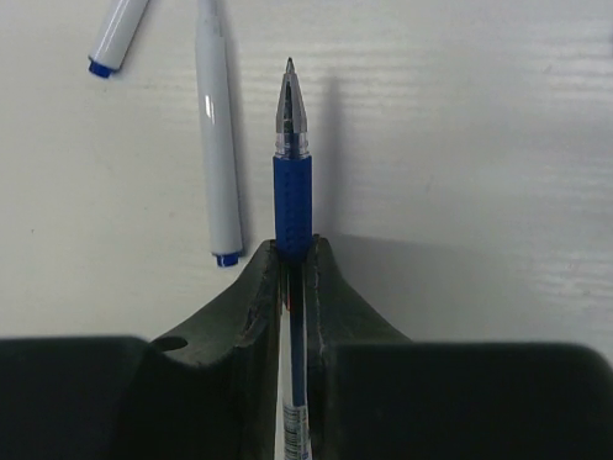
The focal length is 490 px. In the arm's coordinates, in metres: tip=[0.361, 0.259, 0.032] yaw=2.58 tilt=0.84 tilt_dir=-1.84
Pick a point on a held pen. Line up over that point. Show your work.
Held pen: at (217, 142)
Spot straight below the gripper: (297, 251)
Gap right in the picture ~ -0.024 m
Gap up in the picture ~ 0.033 m
Picture right, in the arm's axes = (cos(yaw), sin(yaw)) = (cos(2.58), sin(2.58)) = (-0.846, 0.533)
Picture up, in the arm's axes = (-sin(yaw), cos(yaw)) = (-0.533, -0.846)
Move = gap right * picture right + gap up * picture up = -0.024 * (-0.846, 0.533) + 0.033 * (-0.533, -0.846) = (0.003, -0.041) m
Goal = tip + move = (0.361, 0.259) + (0.003, -0.041) = (0.364, 0.218) m
Distance to move = sqrt(0.003**2 + (-0.041)**2) = 0.041 m
Lined up before the move (within 0.02 m)? 0.041 >= 0.02, so no
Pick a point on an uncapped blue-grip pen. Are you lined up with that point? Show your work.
Uncapped blue-grip pen: at (292, 191)
Spot straight below the gripper: (297, 251)
Gap right in the picture ~ 0.007 m
Gap up in the picture ~ 0.020 m
Picture right, in the arm's axes = (cos(yaw), sin(yaw)) = (cos(2.58), sin(2.58)) = (-0.846, 0.533)
Picture up, in the arm's axes = (-sin(yaw), cos(yaw)) = (-0.533, -0.846)
Move = gap right * picture right + gap up * picture up = 0.007 * (-0.846, 0.533) + 0.020 * (-0.533, -0.846) = (-0.017, -0.013) m
Goal = tip + move = (0.361, 0.259) + (-0.017, -0.013) = (0.344, 0.246) m
Distance to move = sqrt((-0.017)**2 + (-0.013)**2) = 0.021 m
Lined up (within 0.02 m)? 0.021 >= 0.02, so no
